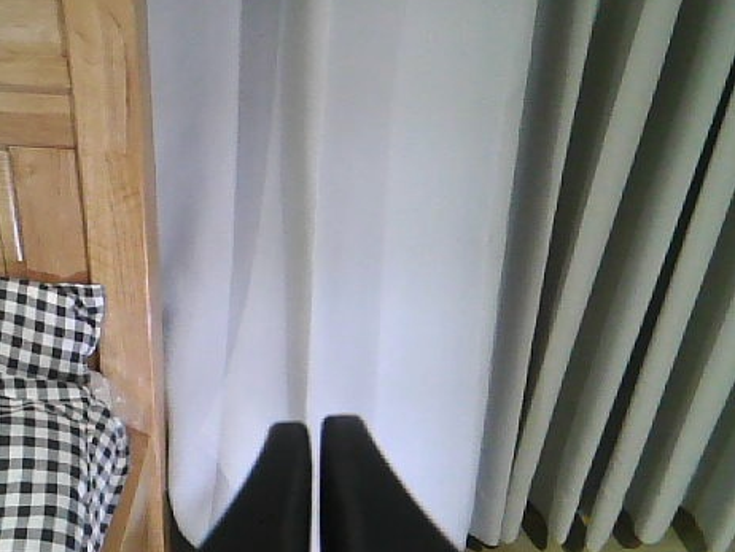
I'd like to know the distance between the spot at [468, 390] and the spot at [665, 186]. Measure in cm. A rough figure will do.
Around 35 centimeters.
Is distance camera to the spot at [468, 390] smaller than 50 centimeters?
No.
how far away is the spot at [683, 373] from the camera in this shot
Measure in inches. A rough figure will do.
Around 48 inches.
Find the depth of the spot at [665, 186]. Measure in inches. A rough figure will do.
Around 40 inches.
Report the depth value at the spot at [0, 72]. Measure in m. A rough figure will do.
Around 0.70 meters.
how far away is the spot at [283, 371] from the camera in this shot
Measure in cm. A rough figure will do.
Around 95 centimeters.
